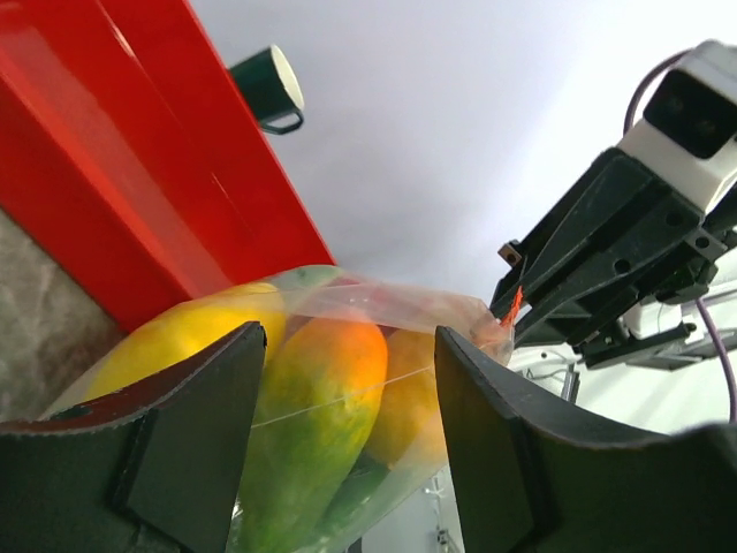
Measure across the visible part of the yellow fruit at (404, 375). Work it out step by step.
Physical size ~ 5.3 cm
Endpoints: (403, 331), (406, 452)
Apparent size = sqrt((406 - 403)**2 + (452 - 331)**2) = 121 px
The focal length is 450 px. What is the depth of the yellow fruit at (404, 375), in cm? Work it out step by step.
Distance = focal length * physical size / apparent size = 450 * 5.3 / 121 = 19.7 cm
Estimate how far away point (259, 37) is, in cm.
67.7
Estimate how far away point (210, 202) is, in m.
0.50
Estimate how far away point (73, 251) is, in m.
0.28
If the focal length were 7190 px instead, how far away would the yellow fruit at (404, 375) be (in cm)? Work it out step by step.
Distance = focal length * physical size / apparent size = 7190 * 5.3 / 121 = 314.9 cm
